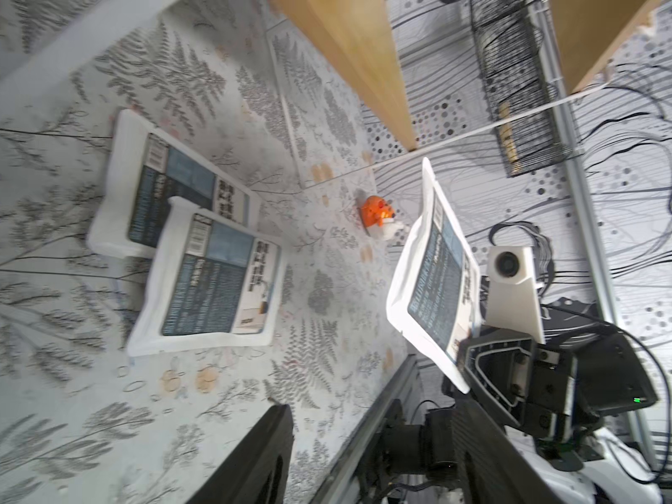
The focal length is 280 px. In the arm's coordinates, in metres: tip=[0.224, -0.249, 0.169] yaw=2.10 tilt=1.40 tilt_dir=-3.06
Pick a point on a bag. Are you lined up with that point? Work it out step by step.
Bag: pixel (432, 298)
Going straight down, the gripper lands at: (77, 434)
Error right in the picture ≈ 0.045 m
Error up in the picture ≈ 0.058 m
Picture right, in the arm's axes = (cos(yaw), sin(yaw)) = (cos(2.10), sin(2.10)) = (-0.505, 0.863)
Picture up, in the arm's axes = (-sin(yaw), cos(yaw)) = (-0.863, -0.505)
Move = error right · picture right + error up · picture up = 0.045 · (-0.505, 0.863) + 0.058 · (-0.863, -0.505) = (-0.073, 0.010) m
Goal = tip + move = (0.224, -0.249) + (-0.073, 0.010) = (0.151, -0.239) m
Length of the move = √((-0.073)² + 0.010²) = 0.074 m
Lined up (within 0.02 m)? 0.074 ≥ 0.02, so no
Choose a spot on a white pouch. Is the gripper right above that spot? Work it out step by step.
White pouch: pixel (214, 286)
Going straight down, the gripper lands at: (77, 434)
Error right in the picture ≈ 0.031 m
Error up in the picture ≈ 0.092 m
Picture right, in the arm's axes = (cos(yaw), sin(yaw)) = (cos(2.10), sin(2.10)) = (-0.505, 0.863)
Picture up, in the arm's axes = (-sin(yaw), cos(yaw)) = (-0.863, -0.505)
Move = error right · picture right + error up · picture up = 0.031 · (-0.505, 0.863) + 0.092 · (-0.863, -0.505) = (-0.095, -0.020) m
Goal = tip + move = (0.224, -0.249) + (-0.095, -0.020) = (0.129, -0.269) m
Length of the move = √((-0.095)² + (-0.020)²) = 0.097 m
Lined up (within 0.02 m)? 0.097 ≥ 0.02, so no
